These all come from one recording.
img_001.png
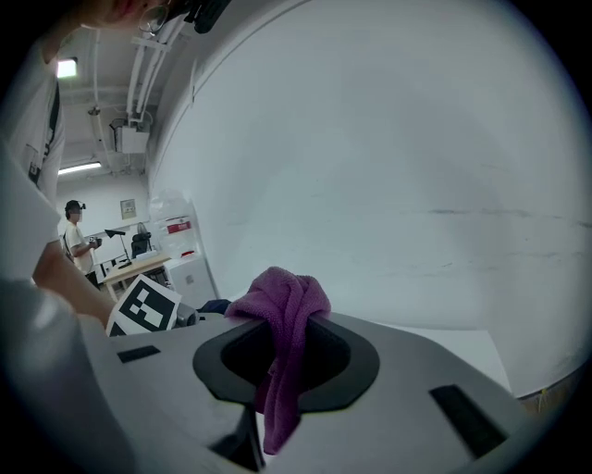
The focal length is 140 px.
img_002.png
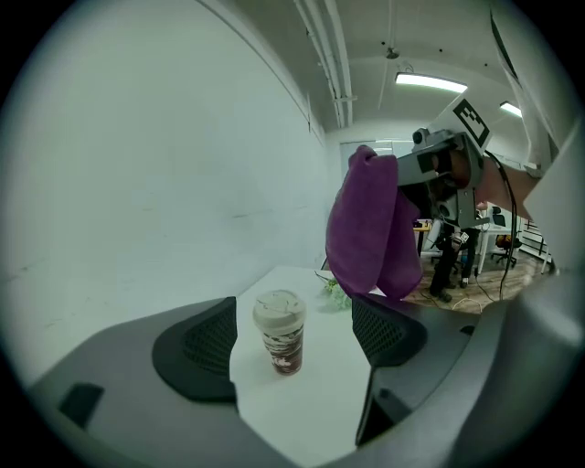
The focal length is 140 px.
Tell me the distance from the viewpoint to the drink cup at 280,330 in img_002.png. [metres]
Approximately 0.178 m.

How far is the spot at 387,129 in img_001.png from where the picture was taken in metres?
I'd estimate 0.260 m.

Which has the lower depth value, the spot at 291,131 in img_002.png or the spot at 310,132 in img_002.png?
I'd say the spot at 291,131 in img_002.png.

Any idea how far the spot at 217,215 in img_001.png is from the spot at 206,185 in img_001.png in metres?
Around 0.214 m.

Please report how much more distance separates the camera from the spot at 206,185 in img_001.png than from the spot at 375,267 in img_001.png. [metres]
by 0.388 m

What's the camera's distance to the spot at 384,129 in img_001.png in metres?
It's roughly 0.263 m from the lens.

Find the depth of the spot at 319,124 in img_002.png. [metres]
2.125 m from the camera.

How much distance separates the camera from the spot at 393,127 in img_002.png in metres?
The camera is 2.046 m from the spot at 393,127 in img_002.png.

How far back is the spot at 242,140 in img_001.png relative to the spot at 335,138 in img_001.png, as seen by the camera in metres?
Just about 0.178 m.

